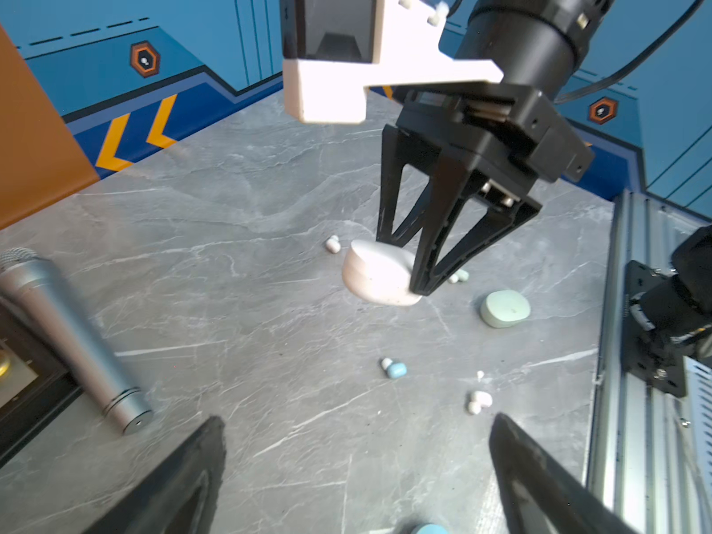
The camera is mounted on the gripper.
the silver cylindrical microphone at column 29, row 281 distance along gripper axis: 0.203 m
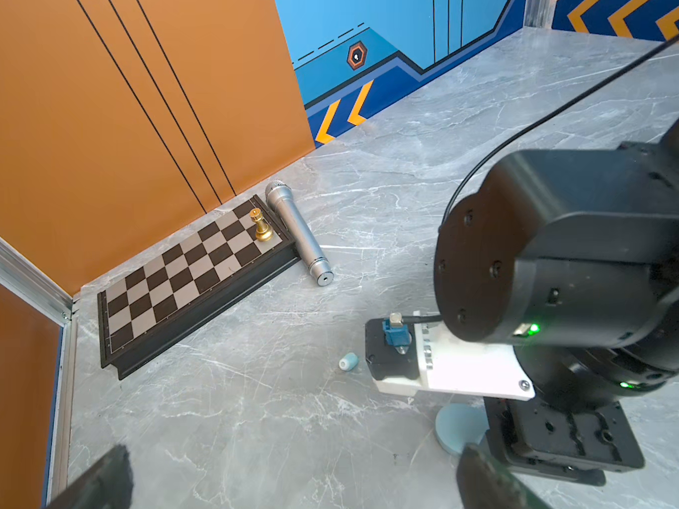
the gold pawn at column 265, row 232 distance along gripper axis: 0.420 m
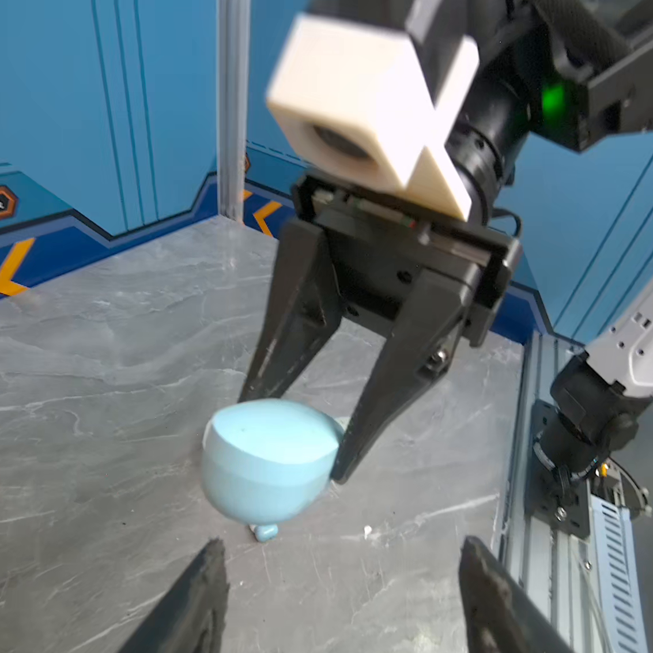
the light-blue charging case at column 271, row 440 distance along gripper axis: 0.037 m
